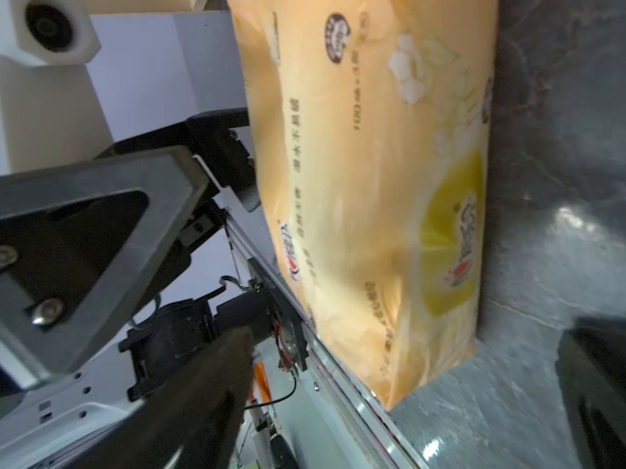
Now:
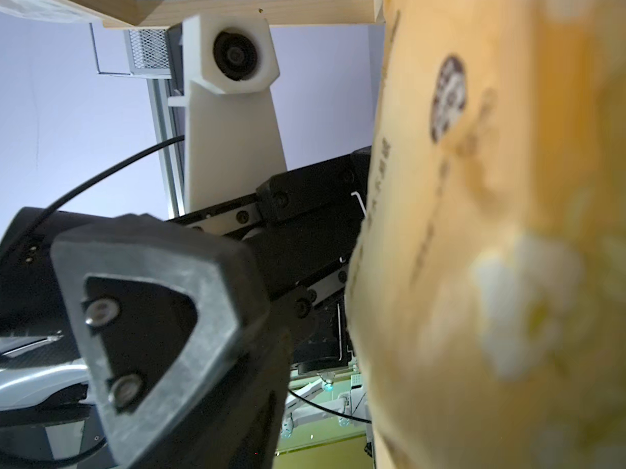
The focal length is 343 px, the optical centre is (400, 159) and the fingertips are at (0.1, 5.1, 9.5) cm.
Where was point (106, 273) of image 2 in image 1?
[11, 213]
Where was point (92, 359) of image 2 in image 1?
out of view
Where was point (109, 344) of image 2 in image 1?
[20, 278]
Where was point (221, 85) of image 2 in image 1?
[40, 55]
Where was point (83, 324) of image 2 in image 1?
out of view
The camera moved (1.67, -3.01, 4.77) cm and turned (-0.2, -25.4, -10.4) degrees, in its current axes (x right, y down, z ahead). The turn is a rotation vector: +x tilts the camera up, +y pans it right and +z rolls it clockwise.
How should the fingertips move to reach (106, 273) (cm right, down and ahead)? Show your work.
In image 1: (11, 213)
Lens distortion: small
Corrected for the turn = (11, 213) rotated by (0.2, 25.4, 10.4) degrees = (251, 157)
Disparity in x = 251 - 106 = 145 px
Pixels from centre = 251 - 400 = -149 px
Depth = (focal length * move right - pixels from centre * move ahead) / disparity = (343 * 1.67 - (-149) * 4.77) / 145 = (572.81 - (-710.73)) / 145 = 1283.54 / 145 = 8.9 cm
Right of the camera = (x - centre x) * depth / focal length = (106 - 400) * 8.9 / 343 = -7.6 cm
Down from the camera = (y - centre y) * depth / focal length = (273 - 159) * 8.9 / 343 = 3.0 cm
Offset = (right, down, depth) - fingertips = (-7.6, 3.0, 8.9) - (0.1, 5.1, 9.5) = (-7.7, -2.1, -0.6) cm
Between the fingers? no
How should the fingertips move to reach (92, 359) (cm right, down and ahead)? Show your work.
In image 1: out of view, so can't triangulate
Estimated depth ≈ 9.3 cm
Right of the camera ≈ -8.4 cm
Down from the camera ≈ 5.1 cm
Offset = (right, down, depth) - fingertips = (-8.4, 5.1, 9.3) - (0.1, 5.1, 9.5) = (-8.5, 0.0, -0.2) cm
Between the fingers? no
